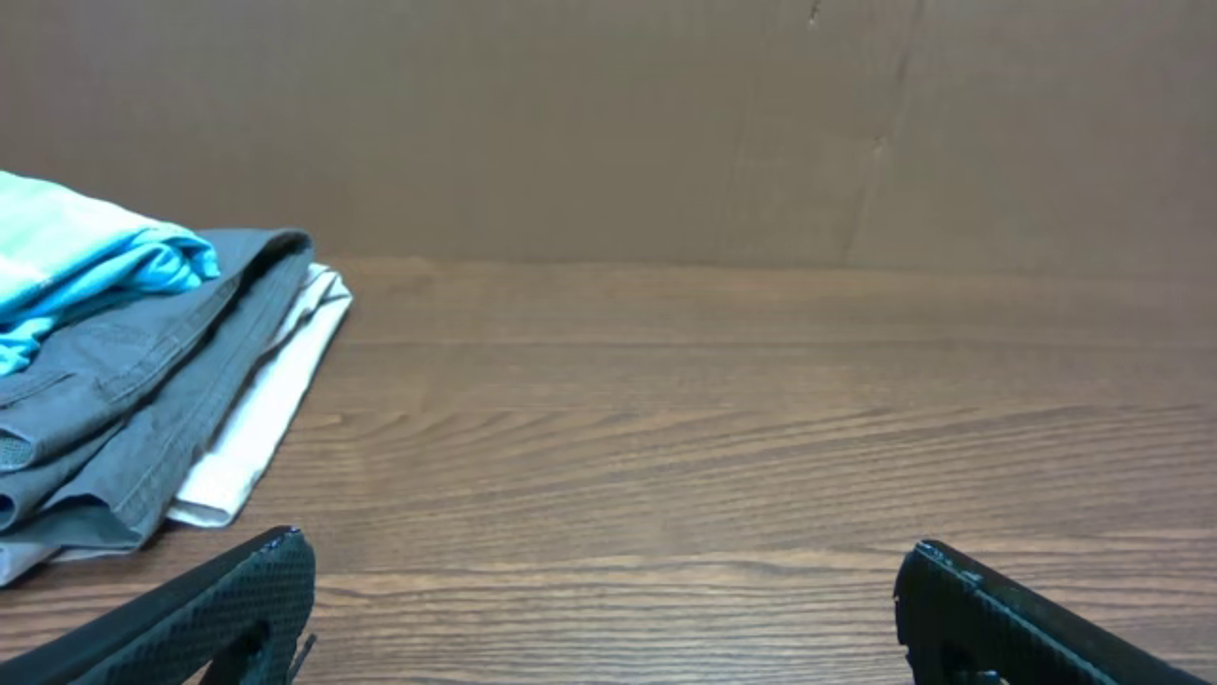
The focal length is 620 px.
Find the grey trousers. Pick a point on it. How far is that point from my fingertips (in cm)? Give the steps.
Where the fingertips would meet: at (605, 563), depth: about 9.5 cm
Grey trousers: at (111, 417), depth: about 27.7 cm
Forward = object depth - fingertip depth = 27.7 - 9.5 = 18.2 cm
Right of the fingertips: about -22.6 cm
Down from the fingertips: about 0.0 cm
Distance = sqrt(forward^2 + right^2 + down^2) = sqrt(18.2^2 + (-22.6)^2 + 0.0^2) = 29.0 cm
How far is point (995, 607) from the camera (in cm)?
7.2
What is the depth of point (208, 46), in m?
0.47
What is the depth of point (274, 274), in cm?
41.4
